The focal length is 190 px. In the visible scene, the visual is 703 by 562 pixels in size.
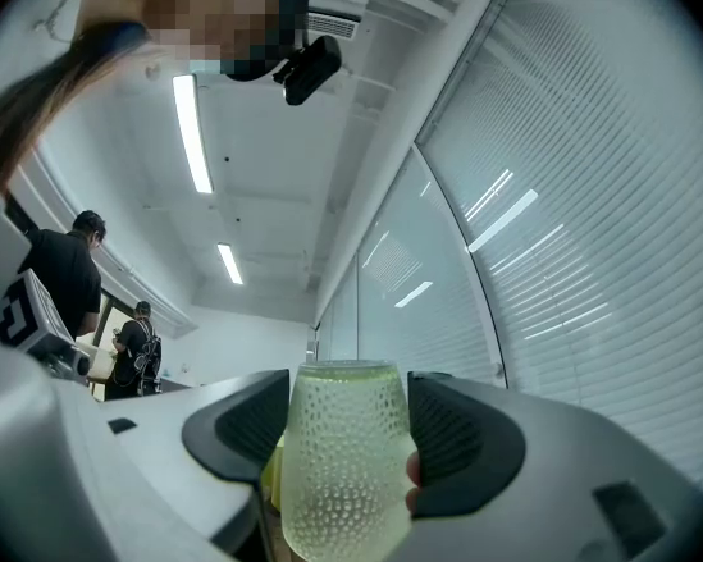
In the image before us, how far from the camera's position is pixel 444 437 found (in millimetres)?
64

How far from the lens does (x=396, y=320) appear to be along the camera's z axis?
0.938m

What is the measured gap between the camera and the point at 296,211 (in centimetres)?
259.1

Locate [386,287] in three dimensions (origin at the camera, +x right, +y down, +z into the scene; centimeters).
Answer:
(20.0, 3.7, 110.5)

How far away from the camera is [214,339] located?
3378 mm

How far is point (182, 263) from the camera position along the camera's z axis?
121.27 inches

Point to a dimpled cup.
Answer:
(336, 466)

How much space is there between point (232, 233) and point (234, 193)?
2.479 ft

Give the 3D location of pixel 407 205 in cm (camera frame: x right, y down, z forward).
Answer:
(30.4, -40.6, 97.6)

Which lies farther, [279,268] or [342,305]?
[279,268]

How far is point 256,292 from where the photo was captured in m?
4.085

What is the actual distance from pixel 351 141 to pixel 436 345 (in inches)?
82.95

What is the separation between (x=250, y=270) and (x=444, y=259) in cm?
397.9

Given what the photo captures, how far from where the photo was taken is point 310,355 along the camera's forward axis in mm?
3634

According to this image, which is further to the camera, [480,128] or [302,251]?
[302,251]

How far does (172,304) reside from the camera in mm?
2548

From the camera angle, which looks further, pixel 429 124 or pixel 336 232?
pixel 336 232

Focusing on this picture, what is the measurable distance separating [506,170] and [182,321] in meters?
4.785
